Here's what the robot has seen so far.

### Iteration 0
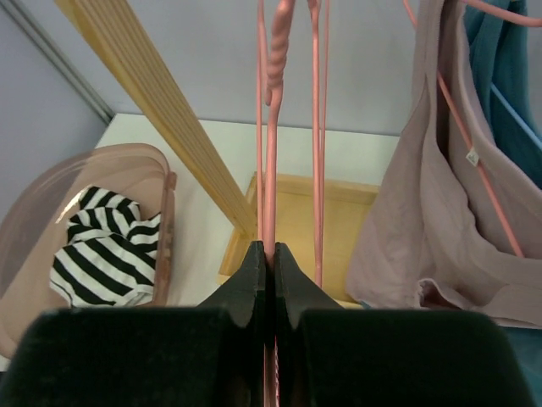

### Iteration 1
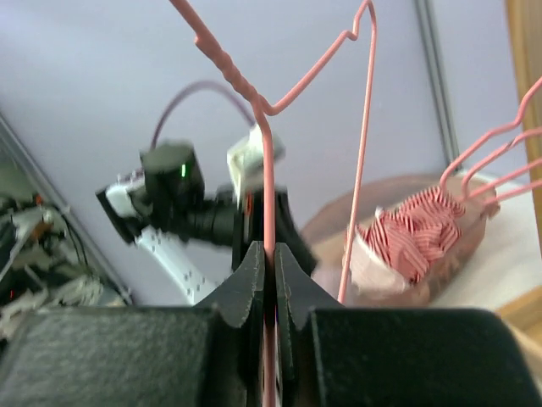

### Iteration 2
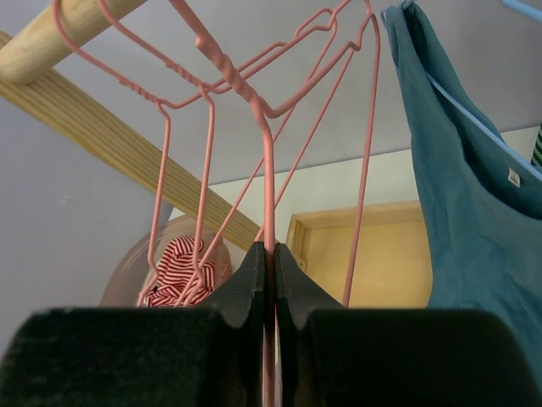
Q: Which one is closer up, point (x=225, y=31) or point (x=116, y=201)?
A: Point (x=225, y=31)
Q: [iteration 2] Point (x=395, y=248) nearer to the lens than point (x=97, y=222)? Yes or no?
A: Yes
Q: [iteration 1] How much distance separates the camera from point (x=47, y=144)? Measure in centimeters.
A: Around 73.5 centimetres
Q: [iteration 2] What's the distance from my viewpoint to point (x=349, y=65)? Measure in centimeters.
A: Around 57.1 centimetres
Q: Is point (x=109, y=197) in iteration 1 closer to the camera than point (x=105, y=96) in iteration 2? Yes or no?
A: Yes
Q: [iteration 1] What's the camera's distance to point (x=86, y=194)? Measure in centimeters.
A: Around 79.1 centimetres
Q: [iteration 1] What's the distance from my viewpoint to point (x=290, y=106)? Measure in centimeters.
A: Around 84.6 centimetres
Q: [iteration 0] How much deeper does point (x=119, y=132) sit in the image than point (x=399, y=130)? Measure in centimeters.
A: Around 18.1 centimetres
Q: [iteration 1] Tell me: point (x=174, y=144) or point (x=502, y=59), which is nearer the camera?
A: Point (x=174, y=144)
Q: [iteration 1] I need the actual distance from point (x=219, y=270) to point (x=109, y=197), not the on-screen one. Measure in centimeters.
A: Around 43.9 centimetres
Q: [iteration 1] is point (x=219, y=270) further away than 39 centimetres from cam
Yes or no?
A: Yes
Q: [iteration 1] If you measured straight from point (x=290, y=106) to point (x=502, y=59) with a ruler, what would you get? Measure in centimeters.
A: Around 48.2 centimetres
